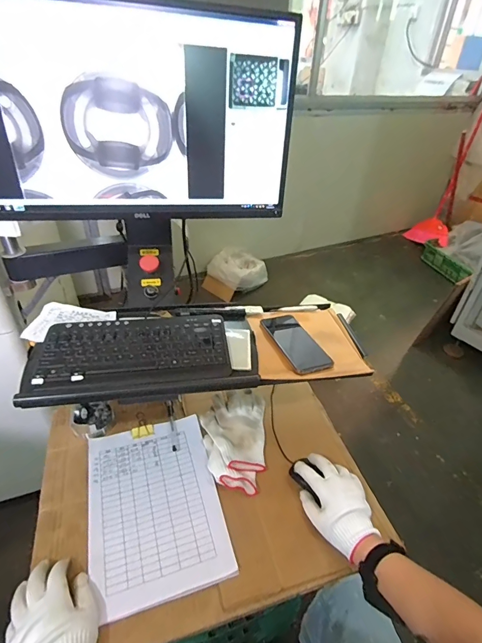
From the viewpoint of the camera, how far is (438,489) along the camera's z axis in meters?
1.316

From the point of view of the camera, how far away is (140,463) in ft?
2.254

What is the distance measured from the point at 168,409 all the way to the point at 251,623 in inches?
16.93

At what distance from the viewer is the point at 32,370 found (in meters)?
0.592

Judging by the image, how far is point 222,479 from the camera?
2.051ft

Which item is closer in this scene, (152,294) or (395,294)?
(152,294)

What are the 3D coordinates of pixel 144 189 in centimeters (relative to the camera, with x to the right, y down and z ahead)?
(-17.5, -24.1, 65.8)

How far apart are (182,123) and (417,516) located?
1407mm

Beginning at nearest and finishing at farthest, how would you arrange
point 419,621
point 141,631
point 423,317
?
point 419,621
point 141,631
point 423,317

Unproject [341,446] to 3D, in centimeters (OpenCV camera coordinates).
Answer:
(20.5, 25.2, 73.3)

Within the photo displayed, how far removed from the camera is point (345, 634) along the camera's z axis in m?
0.604

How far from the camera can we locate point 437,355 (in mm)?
1778

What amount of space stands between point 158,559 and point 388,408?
127.0 centimetres

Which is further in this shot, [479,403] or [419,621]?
[479,403]

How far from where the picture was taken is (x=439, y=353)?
1.777 meters

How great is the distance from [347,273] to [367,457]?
1411 millimetres

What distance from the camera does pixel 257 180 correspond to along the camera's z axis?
2.262ft

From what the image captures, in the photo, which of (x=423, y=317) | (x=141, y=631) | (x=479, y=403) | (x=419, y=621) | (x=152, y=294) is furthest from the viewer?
(x=423, y=317)

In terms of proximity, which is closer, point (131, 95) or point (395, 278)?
point (131, 95)

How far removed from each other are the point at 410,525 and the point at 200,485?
0.986 meters

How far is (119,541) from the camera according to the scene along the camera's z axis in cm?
58.0

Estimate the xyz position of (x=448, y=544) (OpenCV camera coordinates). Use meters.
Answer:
(0.691, 0.739, 1.200)

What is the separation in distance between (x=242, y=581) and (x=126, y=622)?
0.539ft
